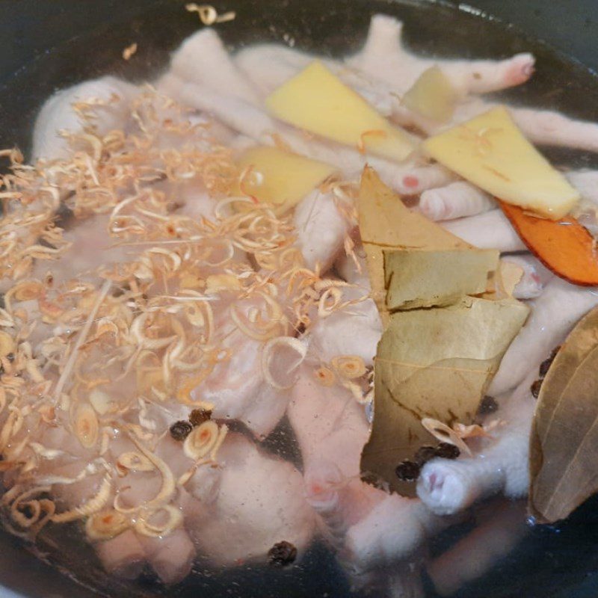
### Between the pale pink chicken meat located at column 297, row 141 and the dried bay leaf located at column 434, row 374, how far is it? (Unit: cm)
9

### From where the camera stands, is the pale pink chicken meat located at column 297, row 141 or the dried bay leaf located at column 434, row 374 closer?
dried bay leaf

